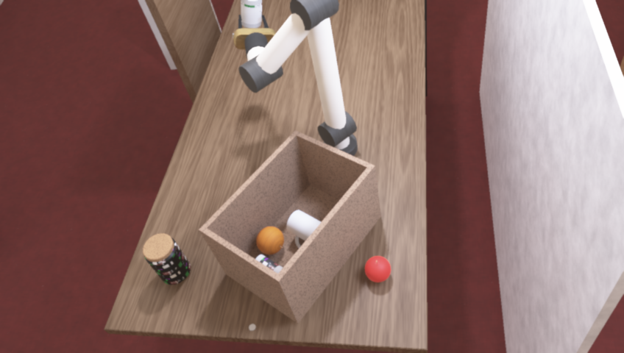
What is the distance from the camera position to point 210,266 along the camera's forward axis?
4.751ft

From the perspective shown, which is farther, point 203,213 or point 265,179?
point 203,213

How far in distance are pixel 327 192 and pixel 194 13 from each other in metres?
1.125

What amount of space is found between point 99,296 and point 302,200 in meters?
1.500

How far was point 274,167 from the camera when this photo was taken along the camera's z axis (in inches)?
54.45

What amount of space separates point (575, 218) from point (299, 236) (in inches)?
26.14

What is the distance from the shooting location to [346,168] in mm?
1360

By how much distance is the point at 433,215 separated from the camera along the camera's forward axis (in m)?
2.491

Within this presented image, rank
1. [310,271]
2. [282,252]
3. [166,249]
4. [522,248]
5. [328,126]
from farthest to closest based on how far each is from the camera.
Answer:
[522,248]
[328,126]
[282,252]
[166,249]
[310,271]

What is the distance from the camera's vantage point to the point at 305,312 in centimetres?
130.3

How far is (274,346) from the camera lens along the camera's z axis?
221.0cm

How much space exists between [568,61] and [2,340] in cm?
263.6

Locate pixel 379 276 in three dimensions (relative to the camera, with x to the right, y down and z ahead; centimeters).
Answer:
(16.8, 25.0, 128.9)

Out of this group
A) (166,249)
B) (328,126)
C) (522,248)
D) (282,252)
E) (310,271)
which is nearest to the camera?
(310,271)

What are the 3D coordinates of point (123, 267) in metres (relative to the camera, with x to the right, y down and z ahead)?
(-0.952, 0.458, 2.613)

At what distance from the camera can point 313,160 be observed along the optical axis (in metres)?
1.446

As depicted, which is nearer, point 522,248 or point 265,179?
point 265,179

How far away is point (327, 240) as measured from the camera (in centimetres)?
124.4

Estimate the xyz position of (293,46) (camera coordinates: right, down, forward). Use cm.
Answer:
(-4.7, -32.6, 130.2)

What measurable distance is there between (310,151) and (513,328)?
1.058m

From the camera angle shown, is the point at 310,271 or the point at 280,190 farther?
the point at 280,190

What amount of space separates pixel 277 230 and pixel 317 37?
1.693 feet

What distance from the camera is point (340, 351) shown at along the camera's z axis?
2149 millimetres
